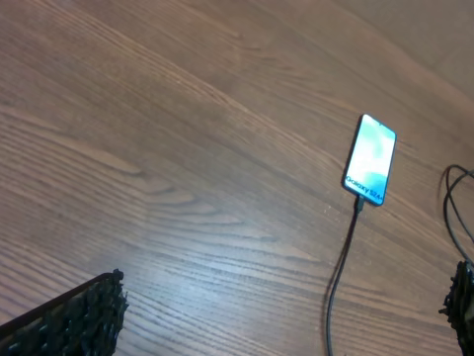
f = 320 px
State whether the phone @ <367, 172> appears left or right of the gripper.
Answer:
right
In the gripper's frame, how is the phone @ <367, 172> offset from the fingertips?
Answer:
14.4 cm to the right, 14.5 cm down, 39.4 cm forward
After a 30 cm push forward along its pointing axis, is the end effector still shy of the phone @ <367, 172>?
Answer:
Yes
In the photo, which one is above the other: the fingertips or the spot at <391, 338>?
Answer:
The fingertips
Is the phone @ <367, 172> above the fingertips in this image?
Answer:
Yes
